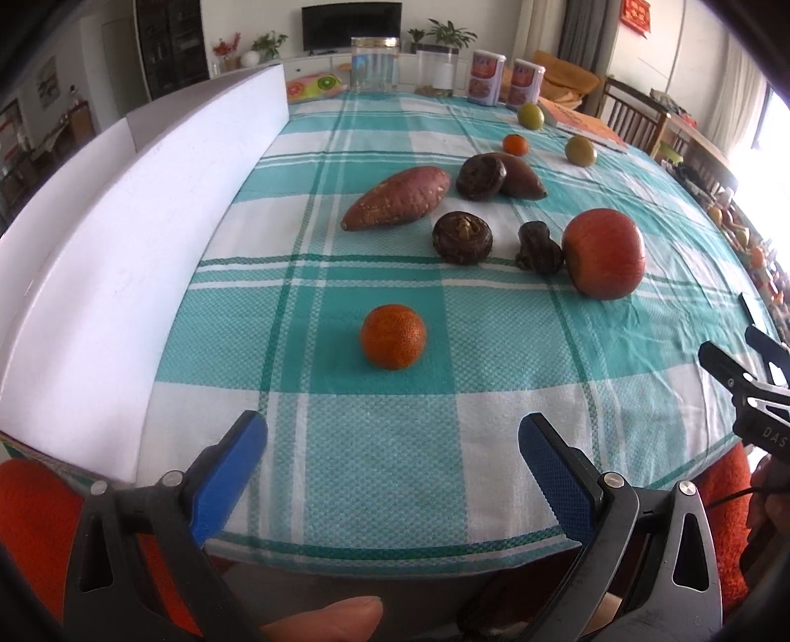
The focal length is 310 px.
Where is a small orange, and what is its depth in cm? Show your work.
Pixel: (393, 337)
Edge pixels: (360, 337), (426, 337)
Span in the image = 426 - 360 = 66 px
Actual span ≈ 3.2 cm
Depth = focal length × actual span / span in the image = 310 × 3.2 / 66 = 15.0 cm
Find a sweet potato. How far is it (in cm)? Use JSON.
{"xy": [413, 192], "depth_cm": 20.0}
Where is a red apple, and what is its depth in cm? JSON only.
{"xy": [602, 241], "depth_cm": 15.7}
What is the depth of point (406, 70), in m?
0.463
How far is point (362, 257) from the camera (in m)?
0.205
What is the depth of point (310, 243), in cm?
21.1
